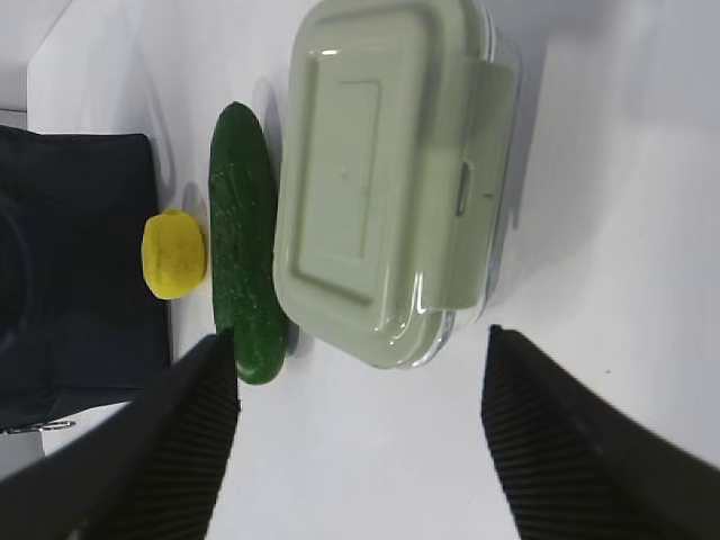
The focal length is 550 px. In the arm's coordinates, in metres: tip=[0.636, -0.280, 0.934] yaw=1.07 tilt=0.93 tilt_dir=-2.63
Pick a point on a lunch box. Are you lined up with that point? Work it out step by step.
Lunch box: pixel (387, 169)
Where the gripper would land if lowered vertically: (594, 320)
Gap right in the picture ≈ -0.048 m
Gap up in the picture ≈ 0.055 m
Picture right, in the arm's axes = (cos(yaw), sin(yaw)) = (cos(1.07), sin(1.07)) = (0.480, 0.877)
Picture up, in the arm's axes = (-sin(yaw), cos(yaw)) = (-0.877, 0.480)
Move = gap right * picture right + gap up * picture up = -0.048 * (0.480, 0.877) + 0.055 * (-0.877, 0.480) = (-0.071, -0.016) m
Target = tip + move = (0.636, -0.280) + (-0.071, -0.016) = (0.565, -0.296) m
Distance to move = sqrt((-0.071)^2 + (-0.016)^2) = 0.073 m
Lined up (within 0.02 m)? 0.073 >= 0.02, so no
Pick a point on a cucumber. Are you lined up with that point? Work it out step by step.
Cucumber: pixel (245, 259)
Where the gripper would land if lowered vertically: (594, 320)
Gap right in the picture ≈ -0.196 m
Gap up in the picture ≈ 0.023 m
Picture right, in the arm's axes = (cos(yaw), sin(yaw)) = (cos(1.07), sin(1.07)) = (0.480, 0.877)
Picture up, in the arm's axes = (-sin(yaw), cos(yaw)) = (-0.877, 0.480)
Move = gap right * picture right + gap up * picture up = -0.196 * (0.480, 0.877) + 0.023 * (-0.877, 0.480) = (-0.114, -0.161) m
Target = tip + move = (0.636, -0.280) + (-0.114, -0.161) = (0.522, -0.441) m
Distance to move = sqrt((-0.114)^2 + (-0.161)^2) = 0.197 m
Lined up (within 0.02 m)? 0.197 >= 0.02, so no
